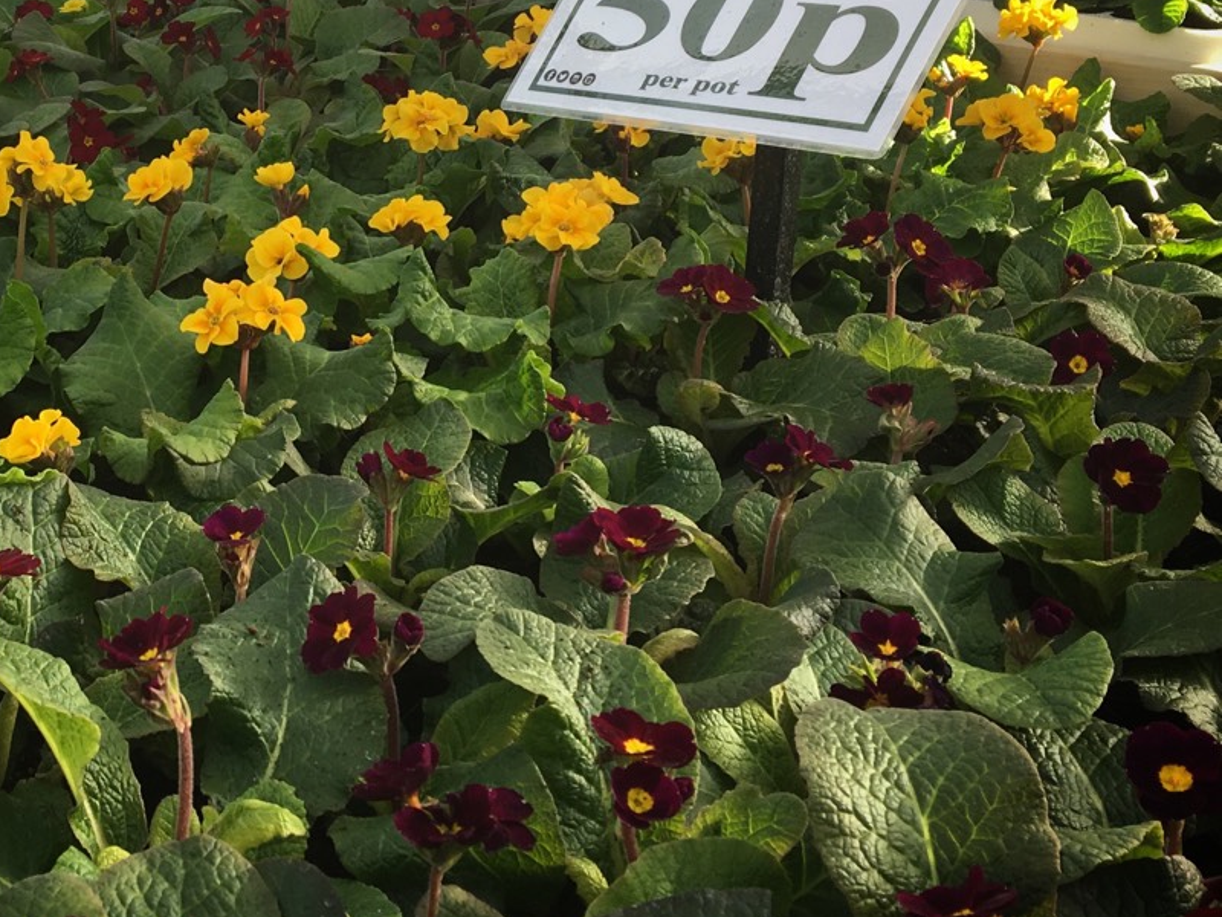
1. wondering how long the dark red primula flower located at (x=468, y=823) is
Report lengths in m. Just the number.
0.043
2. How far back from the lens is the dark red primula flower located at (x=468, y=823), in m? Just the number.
0.851
